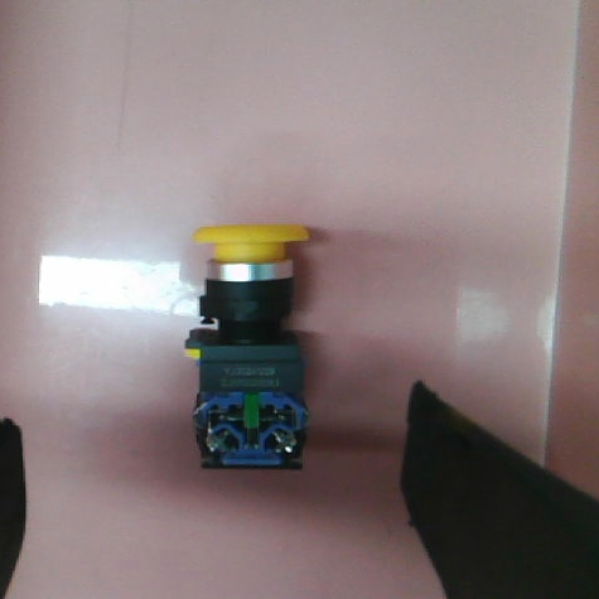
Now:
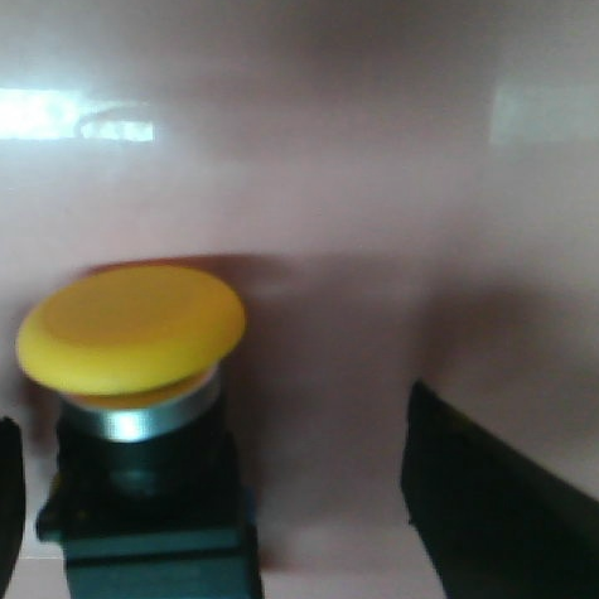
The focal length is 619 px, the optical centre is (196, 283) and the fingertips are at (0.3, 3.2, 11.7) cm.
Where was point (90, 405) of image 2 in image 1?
[221, 263]
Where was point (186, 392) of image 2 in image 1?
[272, 264]
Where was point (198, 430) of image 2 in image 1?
[276, 286]
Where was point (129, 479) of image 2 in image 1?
[237, 308]
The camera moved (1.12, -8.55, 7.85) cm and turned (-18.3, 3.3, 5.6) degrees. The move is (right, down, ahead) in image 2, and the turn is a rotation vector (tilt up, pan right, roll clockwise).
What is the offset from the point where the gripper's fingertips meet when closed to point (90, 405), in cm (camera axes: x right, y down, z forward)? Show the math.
Same point in image 1: (221, 263)
Lens distortion: small
With the camera's turn undone = (221, 263) rotated by (18.3, -3.3, -5.6) degrees = (173, 55)
Disparity in y = 55 - 405 = -350 px
Pixels from centre = 55 - 283 = -228 px
Depth = (focal length · move down - pixels from centre · move ahead) / disparity = (619 · (-8.55) - (-228) · 7.85) / (-350) = (-5292.45 - (-1789.8)) / (-350) = -3502.65 / (-350) = 10.0 cm
Right of the camera = (x - centre x) · depth / focal length = (90 - 196) · 10.0 / 619 = -1.7 cm
Down from the camera = (y - centre y) · depth / focal length = (405 - 283) · 10.0 / 619 = 2.0 cm
From the fingertips = (right, down, depth) - fingertips = (-1.7, 2.0, 10.0) - (0.3, 3.2, 11.7) = (-2.0, -1.2, -1.7) cm
Is that point where the fingertips would close? maybe
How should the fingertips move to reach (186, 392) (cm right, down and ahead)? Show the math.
Same point in image 1: (272, 264)
Lens distortion: small
With the camera's turn undone = (272, 264) rotated by (18.3, -3.3, -5.6) degrees = (227, 52)
Disparity in y = 52 - 392 = -340 px
Pixels from centre = 52 - 283 = -231 px
Depth = (focal length · move down - pixels from centre · move ahead) / disparity = (619 · (-8.55) - (-231) · 7.85) / (-340) = (-5292.45 - (-1813.35)) / (-340) = -3479.1 / (-340) = 10.2 cm
Right of the camera = (x - centre x) · depth / focal length = (186 - 196) · 10.2 / 619 = -0.2 cm
Down from the camera = (y - centre y) · depth / focal length = (392 - 283) · 10.2 / 619 = 1.8 cm
From the fingertips = (right, down, depth) - fingertips = (-0.2, 1.8, 10.2) - (0.3, 3.2, 11.7) = (-0.5, -1.4, -1.5) cm
Is that point where the fingertips would close? no
